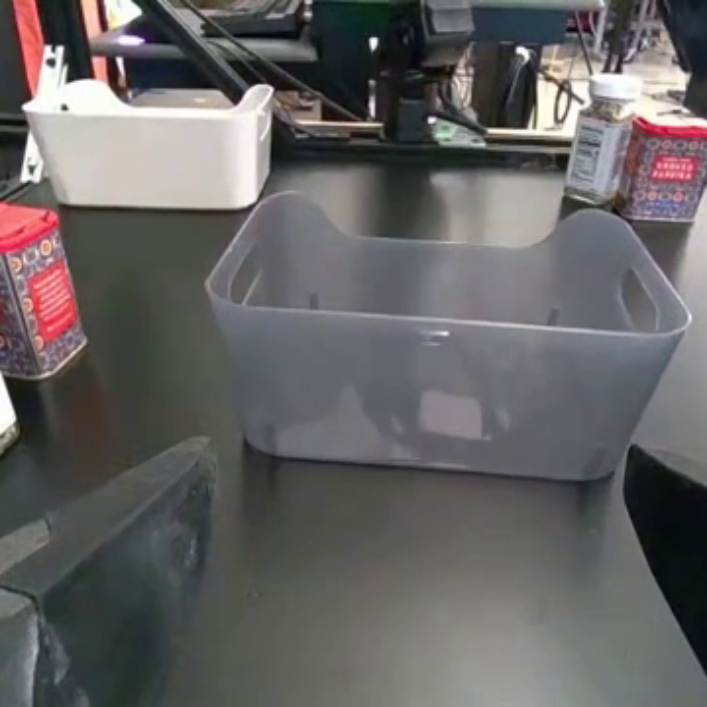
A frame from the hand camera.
**Which half of the photo, right or left, would you crop off to get rid of the red spice tin at [0, 236]? Return JSON.**
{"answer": "left"}

**For the red spice tin at [0, 236] to come early in a sideways sweep across the picture, which side should the sweep start on, right or left? Return JSON.**
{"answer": "left"}

